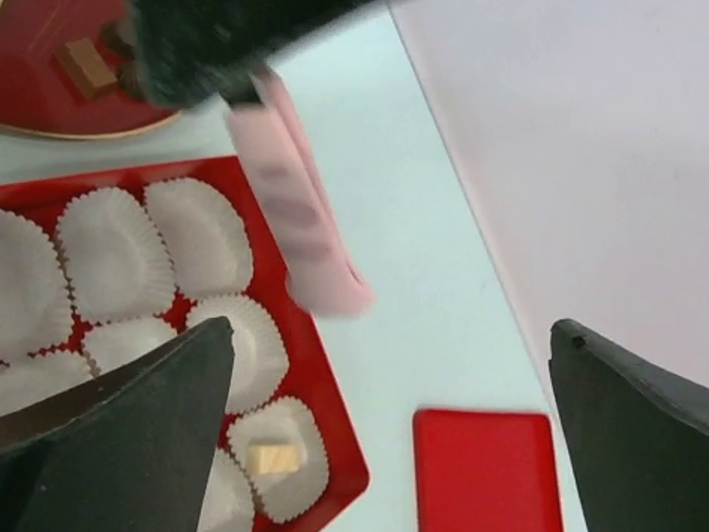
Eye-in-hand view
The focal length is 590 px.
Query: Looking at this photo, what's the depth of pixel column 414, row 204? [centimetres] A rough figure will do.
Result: 63
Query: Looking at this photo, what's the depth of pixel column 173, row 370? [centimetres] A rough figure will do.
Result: 11
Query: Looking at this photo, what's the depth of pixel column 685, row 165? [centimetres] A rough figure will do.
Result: 57
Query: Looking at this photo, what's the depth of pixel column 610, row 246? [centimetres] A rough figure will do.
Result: 64
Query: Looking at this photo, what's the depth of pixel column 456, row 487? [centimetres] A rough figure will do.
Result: 56
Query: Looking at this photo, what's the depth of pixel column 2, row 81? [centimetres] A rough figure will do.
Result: 36
